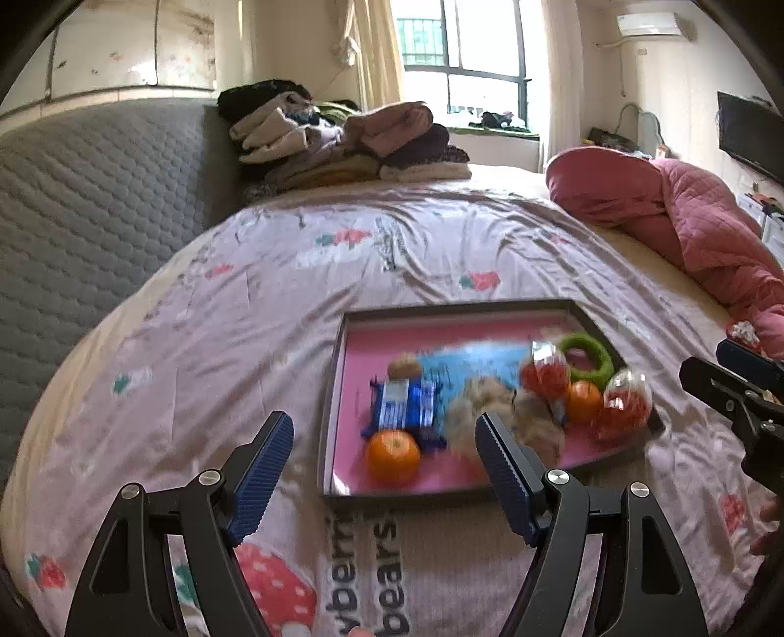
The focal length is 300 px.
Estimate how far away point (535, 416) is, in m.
0.210
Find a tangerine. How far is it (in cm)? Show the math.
Pixel: (393, 454)
Opposite edges: (365, 457), (420, 457)
Span in the image = 420 - 365 = 55 px
Physical span ≈ 3.9 cm
Distance from the camera = focal length · physical span / span in the image = 300 · 3.9 / 55 = 21.3 cm
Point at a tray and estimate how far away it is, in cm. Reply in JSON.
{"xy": [371, 337], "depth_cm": 35.8}
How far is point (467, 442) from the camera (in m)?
0.208
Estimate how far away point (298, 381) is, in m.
0.309
